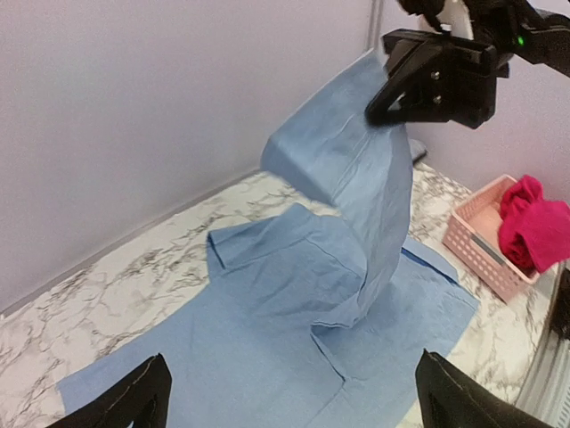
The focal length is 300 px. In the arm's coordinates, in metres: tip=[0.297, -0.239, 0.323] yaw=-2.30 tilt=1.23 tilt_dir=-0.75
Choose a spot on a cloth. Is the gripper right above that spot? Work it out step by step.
Cloth: at (258, 356)
Spot straight below the gripper: below the image
Offset right in the image ≈ -0.036 m
Offset up in the image ≈ 0.121 m
Image right, in the arm's axes = (cos(yaw), sin(yaw)) = (cos(-2.30), sin(-2.30)) = (-0.666, -0.746)
Image up, in the arm's axes = (-sin(yaw), cos(yaw)) = (0.746, -0.666)
Move = offset right · image right + offset up · image up = -0.036 · (-0.666, -0.746) + 0.121 · (0.746, -0.666) = (0.114, -0.054) m
Goal = tip + move = (0.297, -0.239) + (0.114, -0.054) = (0.411, -0.293) m
Distance to move = √(0.114² + (-0.054)²) = 0.126 m
Lined up (within 0.02 m)? 0.126 ≥ 0.02, so no
